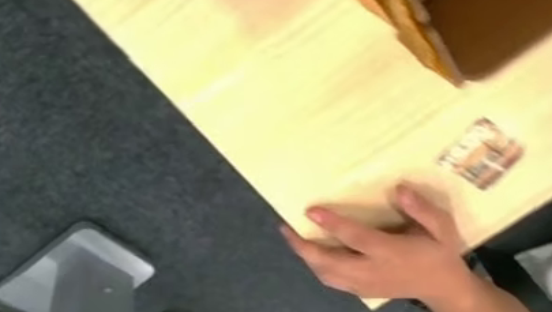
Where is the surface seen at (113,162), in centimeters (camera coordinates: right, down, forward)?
(-37.9, 1.7, 135.2)

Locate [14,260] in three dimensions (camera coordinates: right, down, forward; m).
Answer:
(-0.668, 0.266, 1.435)

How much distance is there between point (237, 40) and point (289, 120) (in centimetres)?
7.9

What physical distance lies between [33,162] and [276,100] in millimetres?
1016

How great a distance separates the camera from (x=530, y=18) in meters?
0.26

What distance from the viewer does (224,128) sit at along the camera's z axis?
15.96 inches

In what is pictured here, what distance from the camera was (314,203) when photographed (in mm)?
488

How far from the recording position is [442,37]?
0.28 meters

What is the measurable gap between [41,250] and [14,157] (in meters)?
0.31

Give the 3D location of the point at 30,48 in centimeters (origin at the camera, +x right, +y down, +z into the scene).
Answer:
(-46.4, -20.2, 110.4)

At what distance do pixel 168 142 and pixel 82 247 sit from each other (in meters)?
0.35

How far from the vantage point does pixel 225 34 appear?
0.36 m

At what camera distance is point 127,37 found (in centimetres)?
33.9

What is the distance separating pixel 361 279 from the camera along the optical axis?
1.700 feet

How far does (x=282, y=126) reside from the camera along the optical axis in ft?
1.39

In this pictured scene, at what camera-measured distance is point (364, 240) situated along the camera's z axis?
492 mm
